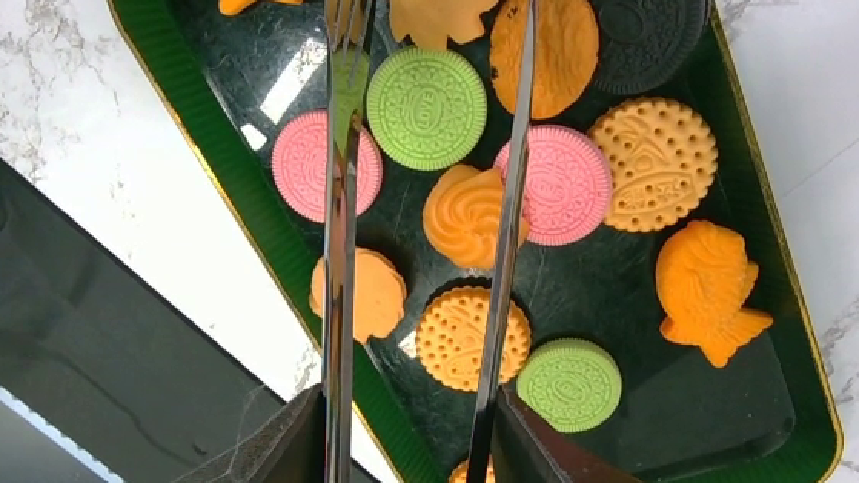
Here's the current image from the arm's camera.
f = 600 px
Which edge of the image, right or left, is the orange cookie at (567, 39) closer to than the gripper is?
Right.
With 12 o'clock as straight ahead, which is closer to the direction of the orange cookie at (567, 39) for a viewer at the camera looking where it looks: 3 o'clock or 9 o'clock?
3 o'clock.
